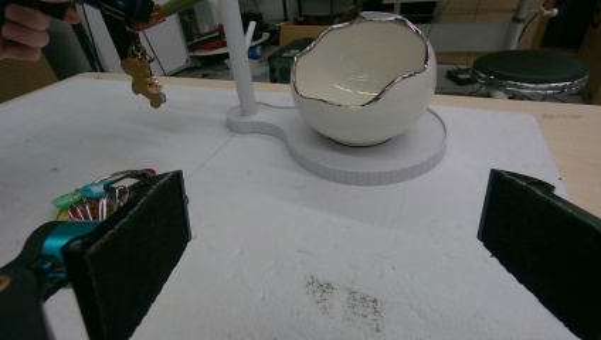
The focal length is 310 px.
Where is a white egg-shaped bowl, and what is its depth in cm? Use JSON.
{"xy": [363, 74], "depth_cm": 33.3}
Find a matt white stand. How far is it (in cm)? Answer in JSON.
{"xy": [389, 163], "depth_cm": 27.7}
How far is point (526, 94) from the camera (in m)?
0.919
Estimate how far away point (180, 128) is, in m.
0.398
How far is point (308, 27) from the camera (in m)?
2.326
